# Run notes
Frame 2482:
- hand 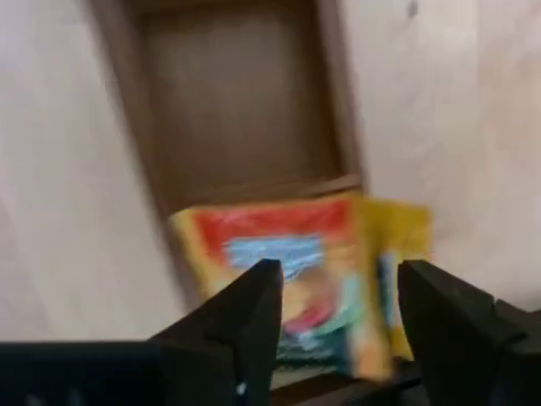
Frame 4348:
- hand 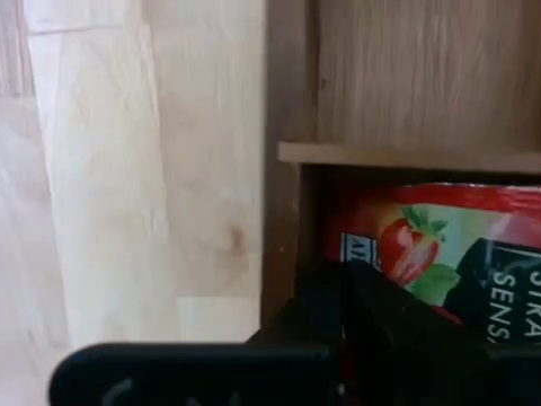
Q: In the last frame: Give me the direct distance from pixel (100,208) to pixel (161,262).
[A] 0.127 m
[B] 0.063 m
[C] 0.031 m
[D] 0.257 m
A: C
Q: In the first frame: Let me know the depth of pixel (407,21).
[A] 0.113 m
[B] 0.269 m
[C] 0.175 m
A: C
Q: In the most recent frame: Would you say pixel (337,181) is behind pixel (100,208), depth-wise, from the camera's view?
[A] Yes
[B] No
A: B
